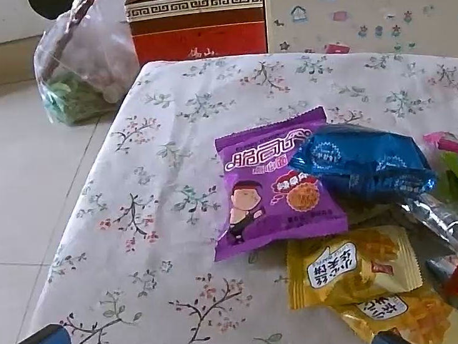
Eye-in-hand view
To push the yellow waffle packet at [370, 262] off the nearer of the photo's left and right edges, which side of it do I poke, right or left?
Left.
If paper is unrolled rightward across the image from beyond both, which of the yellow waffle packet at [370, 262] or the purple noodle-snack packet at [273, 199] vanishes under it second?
The yellow waffle packet.
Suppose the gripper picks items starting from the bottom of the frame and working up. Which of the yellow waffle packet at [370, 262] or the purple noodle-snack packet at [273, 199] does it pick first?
The yellow waffle packet.
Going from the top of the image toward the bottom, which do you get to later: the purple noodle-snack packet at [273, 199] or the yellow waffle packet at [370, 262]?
The yellow waffle packet.
